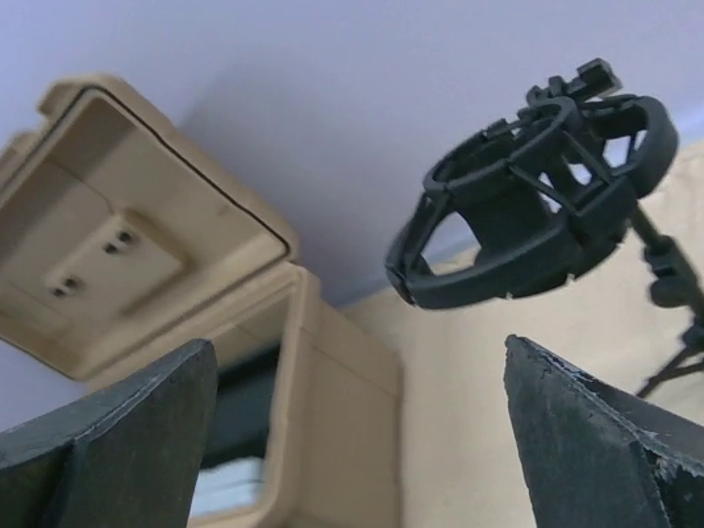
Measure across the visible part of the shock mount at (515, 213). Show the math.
Actual size ≈ 9.3 cm
Opposite edges: (404, 299), (660, 103)
Size in the image = √((660 − 404)² + (299 − 103)²) = 322 px
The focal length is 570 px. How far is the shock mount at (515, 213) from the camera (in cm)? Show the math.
Distance from the camera = focal length × actual size / size in the image = 570 × 9.3 / 322 = 16.5 cm
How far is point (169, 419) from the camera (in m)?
0.104
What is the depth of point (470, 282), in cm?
15.6
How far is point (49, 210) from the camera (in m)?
0.580
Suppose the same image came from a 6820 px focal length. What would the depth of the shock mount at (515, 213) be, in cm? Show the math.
Distance from the camera = focal length × actual size / size in the image = 6820 × 9.3 / 322 = 197.0 cm
